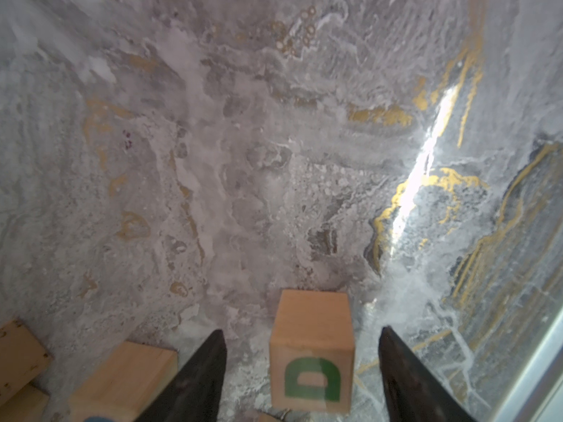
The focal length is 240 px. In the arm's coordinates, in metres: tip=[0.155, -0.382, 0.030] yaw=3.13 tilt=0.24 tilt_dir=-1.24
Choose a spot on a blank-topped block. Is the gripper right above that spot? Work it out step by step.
Blank-topped block: at (311, 340)
Spot straight below the gripper: (303, 340)
Error right in the image ≈ 0.004 m
Error up in the image ≈ 0.009 m
Image right, in the arm's axes = (cos(yaw), sin(yaw)) = (cos(3.13), sin(3.13)) = (-1.000, 0.012)
Image up, in the arm's axes = (-sin(yaw), cos(yaw)) = (-0.012, -1.000)
Move = error right × image right + error up × image up = 0.004 × (-1.000, 0.012) + 0.009 × (-0.012, -1.000) = (-0.004, -0.009) m
Goal = tip + move = (0.155, -0.382) + (-0.004, -0.009) = (0.151, -0.391) m
Length of the move = √((-0.004)² + (-0.009)²) = 0.010 m
Lined up (within 0.02 m)? 0.010 < 0.02, so yes
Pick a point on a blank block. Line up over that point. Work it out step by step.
Blank block: at (29, 403)
Spot straight below the gripper: (303, 340)
Error right in the image ≈ -0.153 m
Error up in the image ≈ -0.059 m
Image right, in the arm's axes = (cos(yaw), sin(yaw)) = (cos(3.13), sin(3.13)) = (-1.000, 0.012)
Image up, in the arm's axes = (-sin(yaw), cos(yaw)) = (-0.012, -1.000)
Move = error right × image right + error up × image up = -0.153 × (-1.000, 0.012) + (-0.059) × (-0.012, -1.000) = (0.154, 0.057) m
Goal = tip + move = (0.155, -0.382) + (0.154, 0.057) = (0.309, -0.325) m
Length of the move = √(0.154² + 0.057²) = 0.164 m
Lined up before the move (within 0.02 m)? 0.164 ≥ 0.02, so no
